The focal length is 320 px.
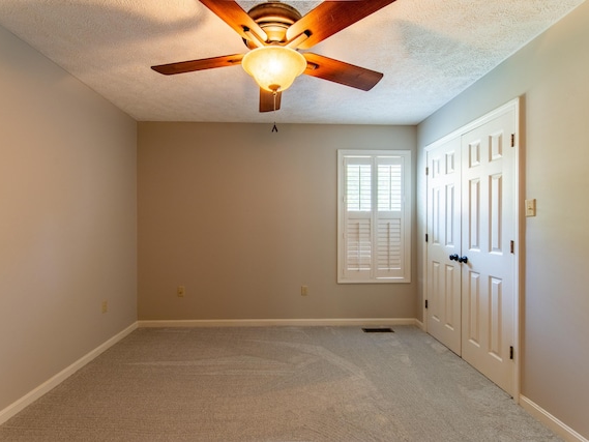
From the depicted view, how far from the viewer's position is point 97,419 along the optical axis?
6.71 feet

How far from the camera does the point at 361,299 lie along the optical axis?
393 cm

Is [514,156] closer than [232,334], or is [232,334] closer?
[514,156]

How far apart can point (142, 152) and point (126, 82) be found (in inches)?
46.5

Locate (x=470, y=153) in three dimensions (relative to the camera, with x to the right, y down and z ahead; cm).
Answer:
(155, -59, 282)

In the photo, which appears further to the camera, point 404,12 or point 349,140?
point 349,140

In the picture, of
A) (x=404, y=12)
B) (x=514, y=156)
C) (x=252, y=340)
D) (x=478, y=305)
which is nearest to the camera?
(x=404, y=12)

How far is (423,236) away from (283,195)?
68.0 inches

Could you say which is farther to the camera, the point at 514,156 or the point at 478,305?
the point at 478,305

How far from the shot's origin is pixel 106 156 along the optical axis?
3184 mm

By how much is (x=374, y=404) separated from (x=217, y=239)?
2446 millimetres

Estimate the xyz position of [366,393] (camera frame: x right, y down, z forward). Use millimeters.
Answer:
(532, 1269, 2352)

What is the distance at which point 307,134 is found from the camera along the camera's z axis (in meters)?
3.90

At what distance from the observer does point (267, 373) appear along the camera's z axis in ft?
8.71

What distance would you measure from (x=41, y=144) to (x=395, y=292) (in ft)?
12.4

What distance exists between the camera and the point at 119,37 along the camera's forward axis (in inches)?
83.1

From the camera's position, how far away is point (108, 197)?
3221mm

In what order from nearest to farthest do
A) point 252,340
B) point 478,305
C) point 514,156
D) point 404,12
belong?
point 404,12 < point 514,156 < point 478,305 < point 252,340

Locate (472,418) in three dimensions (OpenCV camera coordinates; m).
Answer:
(1.15, 1.27, 2.07)

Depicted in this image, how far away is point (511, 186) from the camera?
230 cm

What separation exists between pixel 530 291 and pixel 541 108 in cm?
120

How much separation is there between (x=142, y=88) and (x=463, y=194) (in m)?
3.08

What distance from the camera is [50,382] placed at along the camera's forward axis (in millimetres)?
2380
